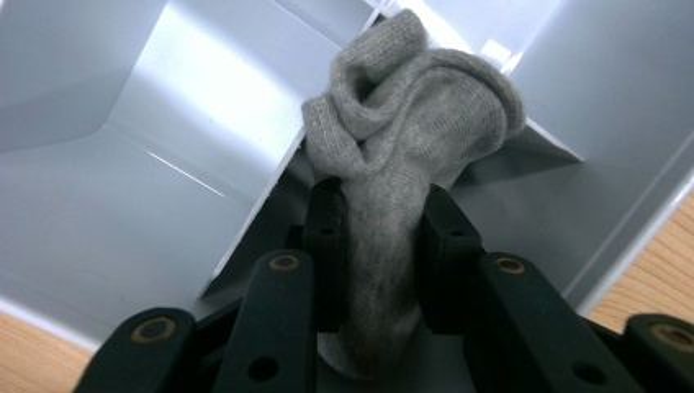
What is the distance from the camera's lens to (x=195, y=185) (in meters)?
0.13

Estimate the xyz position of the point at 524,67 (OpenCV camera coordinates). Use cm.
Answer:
(6.4, -4.6, 12.8)

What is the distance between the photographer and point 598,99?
9.1cm

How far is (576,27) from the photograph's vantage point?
4.57 inches

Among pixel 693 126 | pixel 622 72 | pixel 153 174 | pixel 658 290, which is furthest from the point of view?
pixel 658 290

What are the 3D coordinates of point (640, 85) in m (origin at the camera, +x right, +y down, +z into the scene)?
(0.068, -0.026, 0.082)

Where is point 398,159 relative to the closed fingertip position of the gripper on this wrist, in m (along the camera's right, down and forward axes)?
(0.003, -0.015, -0.033)

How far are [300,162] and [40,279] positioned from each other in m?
0.08

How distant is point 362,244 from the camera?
0.08m

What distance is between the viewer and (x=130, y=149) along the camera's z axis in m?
0.12

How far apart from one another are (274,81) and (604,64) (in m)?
0.10

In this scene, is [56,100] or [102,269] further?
[56,100]

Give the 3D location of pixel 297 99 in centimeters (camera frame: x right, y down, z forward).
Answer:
(-1.8, -3.5, 12.8)

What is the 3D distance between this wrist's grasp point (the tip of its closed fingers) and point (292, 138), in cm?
4.4

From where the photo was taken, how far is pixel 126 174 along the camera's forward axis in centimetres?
11.2

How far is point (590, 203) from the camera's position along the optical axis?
0.08 meters

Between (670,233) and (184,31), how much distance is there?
21.2cm

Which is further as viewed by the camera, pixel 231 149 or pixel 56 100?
pixel 231 149

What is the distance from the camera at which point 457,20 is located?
0.12 meters

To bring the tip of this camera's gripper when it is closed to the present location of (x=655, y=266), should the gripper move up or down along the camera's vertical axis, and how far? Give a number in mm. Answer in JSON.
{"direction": "down", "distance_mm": 25}

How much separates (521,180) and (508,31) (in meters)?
0.06

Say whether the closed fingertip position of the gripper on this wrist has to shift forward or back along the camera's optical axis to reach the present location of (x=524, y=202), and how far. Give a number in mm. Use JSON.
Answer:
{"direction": "back", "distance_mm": 17}

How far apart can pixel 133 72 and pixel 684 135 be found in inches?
5.94

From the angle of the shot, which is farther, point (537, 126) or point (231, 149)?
point (231, 149)

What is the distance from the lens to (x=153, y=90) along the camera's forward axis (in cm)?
12.3

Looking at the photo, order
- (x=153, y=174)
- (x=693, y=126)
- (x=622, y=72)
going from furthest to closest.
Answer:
(x=153, y=174)
(x=622, y=72)
(x=693, y=126)

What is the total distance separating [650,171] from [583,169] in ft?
0.05
